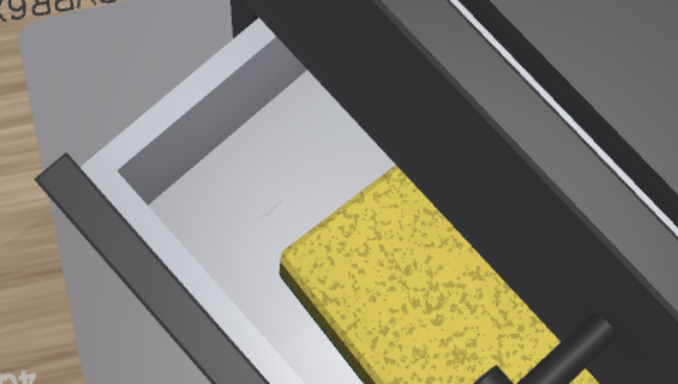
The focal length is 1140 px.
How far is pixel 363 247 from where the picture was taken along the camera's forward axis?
0.363m

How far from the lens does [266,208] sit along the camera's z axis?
39.9 cm

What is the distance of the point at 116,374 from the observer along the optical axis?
19.28 inches

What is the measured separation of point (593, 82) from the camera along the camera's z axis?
0.717 ft

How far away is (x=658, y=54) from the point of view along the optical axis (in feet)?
0.723

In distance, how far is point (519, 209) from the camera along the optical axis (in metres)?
0.253

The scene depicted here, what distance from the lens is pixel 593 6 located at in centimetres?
22.2
